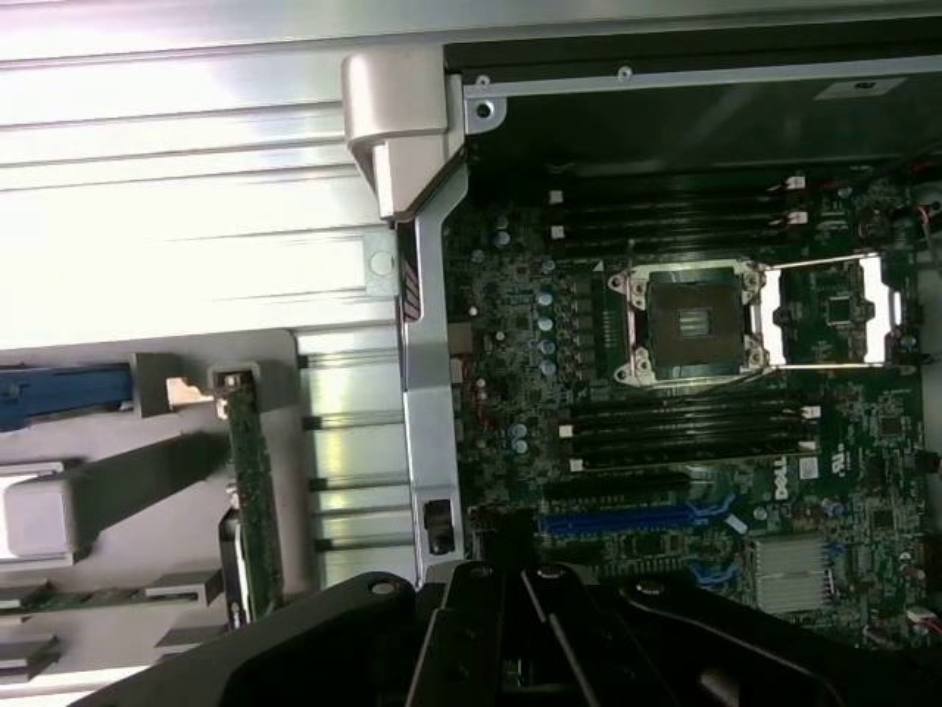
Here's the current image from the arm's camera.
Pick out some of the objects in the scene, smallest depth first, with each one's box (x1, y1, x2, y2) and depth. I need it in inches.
- blue plastic part: [0, 364, 134, 432]; 9.8 in
- green circuit board: [224, 373, 283, 620]; 12.2 in
- black RAM slot: [552, 175, 805, 206]; 13.5 in
- black RAM slot: [570, 396, 804, 432]; 13.7 in
- black RAM slot: [550, 227, 799, 259]; 13.7 in
- black RAM slot: [548, 193, 789, 218]; 13.8 in
- black RAM slot: [546, 209, 785, 239]; 13.8 in
- black RAM slot: [571, 408, 804, 436]; 13.9 in
- green computer motherboard: [445, 168, 929, 647]; 13.9 in
- blue plastic part: [689, 561, 739, 588]; 13.9 in
- blue PCIe slot: [539, 493, 734, 535]; 13.9 in
- black RAM slot: [542, 471, 690, 502]; 13.9 in
- black RAM slot: [580, 439, 802, 471]; 14.0 in
- black RAM slot: [574, 426, 810, 454]; 14.0 in
- black RAM slot: [571, 389, 808, 414]; 14.0 in
- black RAM slot: [571, 415, 805, 449]; 14.0 in
- silver heatsink: [755, 536, 830, 614]; 14.0 in
- green circuit board: [445, 180, 927, 647]; 14.0 in

